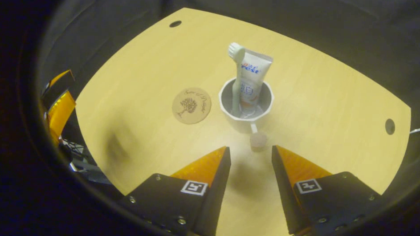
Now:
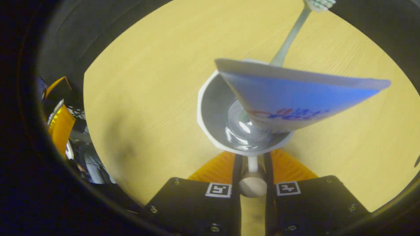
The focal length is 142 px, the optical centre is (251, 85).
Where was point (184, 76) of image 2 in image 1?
[151, 88]
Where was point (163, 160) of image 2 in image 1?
[143, 144]
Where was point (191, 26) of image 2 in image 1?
[152, 56]
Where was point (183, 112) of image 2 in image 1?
[152, 109]
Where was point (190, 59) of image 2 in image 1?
[154, 77]
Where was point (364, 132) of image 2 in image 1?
[280, 102]
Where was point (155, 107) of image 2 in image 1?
[135, 111]
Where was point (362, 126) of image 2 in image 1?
[276, 98]
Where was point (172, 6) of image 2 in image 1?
[138, 42]
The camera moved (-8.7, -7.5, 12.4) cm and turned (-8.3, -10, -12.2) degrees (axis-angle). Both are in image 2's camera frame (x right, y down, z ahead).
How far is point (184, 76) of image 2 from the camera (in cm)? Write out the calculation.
Same point in image 1: (151, 88)
Lens distortion: too large to triangulate
Estimated depth ~ 23.6 cm
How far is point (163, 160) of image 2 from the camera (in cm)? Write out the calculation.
Same point in image 1: (143, 144)
Lens distortion: too large to triangulate
Estimated depth ~ 17.3 cm
